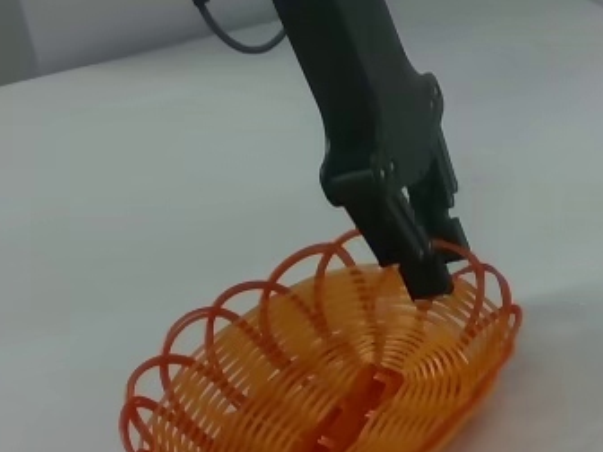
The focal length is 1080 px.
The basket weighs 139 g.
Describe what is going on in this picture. A black robot gripper reaches down from the top of the picture to the rim of an orange woven basket with a looped edge. The basket sits on a plain, pale surface, and a dark cable curves beside the gripper at the top.
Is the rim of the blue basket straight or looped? It's looped, but the basket is orange.
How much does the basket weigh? The basket weighs 139 g.
how far away is the spot at pixel [584, 253] from the camera in this shot ~51.8 cm
Which one is deeper in the image, the spot at pixel [297, 104] or the spot at pixel [336, 341]? the spot at pixel [297, 104]
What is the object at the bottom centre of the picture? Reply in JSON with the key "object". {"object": "orange woven basket"}
What's the depth of the basket seen at [318, 411] in this frame? ~43.1 cm
Estimate the camera's range to the spot at pixel [279, 323]. ~46.4 cm
